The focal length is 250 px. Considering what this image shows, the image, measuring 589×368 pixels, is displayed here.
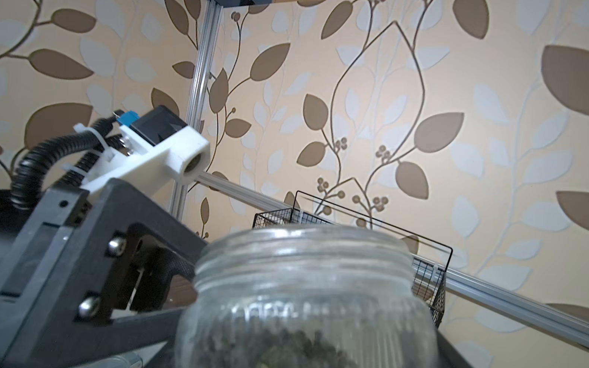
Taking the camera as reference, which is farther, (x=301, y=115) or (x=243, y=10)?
(x=243, y=10)

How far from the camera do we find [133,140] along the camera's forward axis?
0.18 m

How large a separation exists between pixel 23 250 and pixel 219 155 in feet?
2.57

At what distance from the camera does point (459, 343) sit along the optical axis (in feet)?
1.55

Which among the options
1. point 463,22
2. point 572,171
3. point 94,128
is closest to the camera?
point 94,128

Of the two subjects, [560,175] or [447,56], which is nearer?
[560,175]

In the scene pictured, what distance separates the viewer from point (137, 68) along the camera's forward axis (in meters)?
0.76

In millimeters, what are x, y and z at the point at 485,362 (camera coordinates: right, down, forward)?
(363, 316, 451)

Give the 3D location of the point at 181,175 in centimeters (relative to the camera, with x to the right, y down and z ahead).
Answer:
(-8.7, -0.6, 19.5)

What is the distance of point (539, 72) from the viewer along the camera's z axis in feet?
1.43

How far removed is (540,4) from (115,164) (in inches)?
26.66

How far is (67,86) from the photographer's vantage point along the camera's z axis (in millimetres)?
643

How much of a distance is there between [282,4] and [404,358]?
878 millimetres

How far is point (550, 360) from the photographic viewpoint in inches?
16.00

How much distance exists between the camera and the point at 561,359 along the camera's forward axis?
0.40 m

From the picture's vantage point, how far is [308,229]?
0.07 metres

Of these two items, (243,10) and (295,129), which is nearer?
(295,129)

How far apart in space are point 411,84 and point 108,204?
58.9cm

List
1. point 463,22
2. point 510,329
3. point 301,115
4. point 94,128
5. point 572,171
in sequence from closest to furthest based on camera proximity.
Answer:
point 94,128, point 572,171, point 510,329, point 463,22, point 301,115

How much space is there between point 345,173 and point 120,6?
723 millimetres

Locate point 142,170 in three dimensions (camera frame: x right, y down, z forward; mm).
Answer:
(-105, -9, 177)

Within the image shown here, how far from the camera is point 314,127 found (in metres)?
0.67

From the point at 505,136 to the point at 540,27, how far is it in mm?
180
